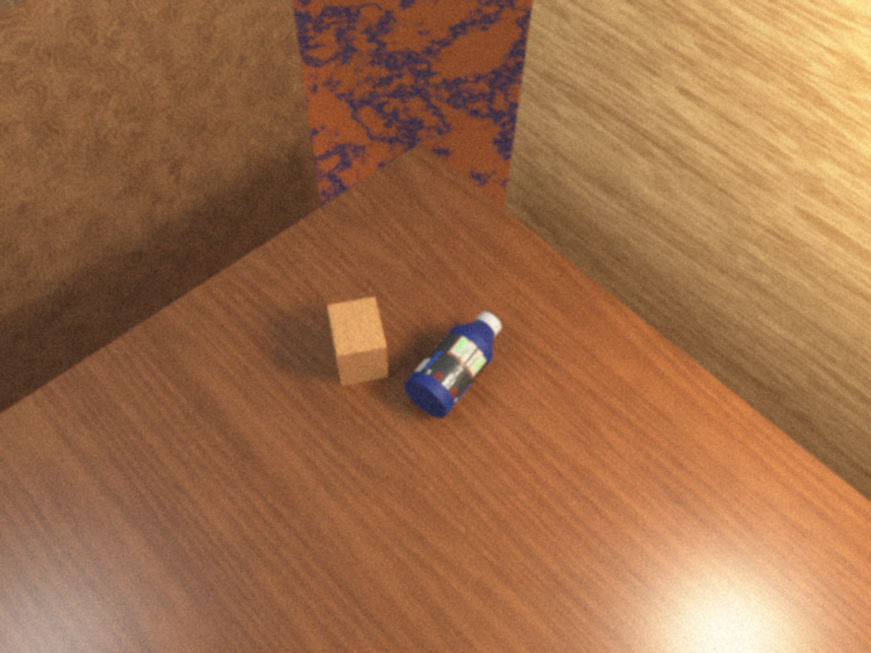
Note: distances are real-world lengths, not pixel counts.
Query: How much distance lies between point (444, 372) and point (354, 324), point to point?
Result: Roughly 11 cm.
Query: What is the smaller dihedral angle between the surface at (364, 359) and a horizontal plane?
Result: Roughly 90 degrees.
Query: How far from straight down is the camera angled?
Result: Roughly 33 degrees.
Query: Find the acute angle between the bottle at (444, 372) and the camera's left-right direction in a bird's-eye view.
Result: Roughly 54 degrees.
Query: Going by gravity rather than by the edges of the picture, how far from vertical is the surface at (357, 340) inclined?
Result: Roughly 90 degrees.
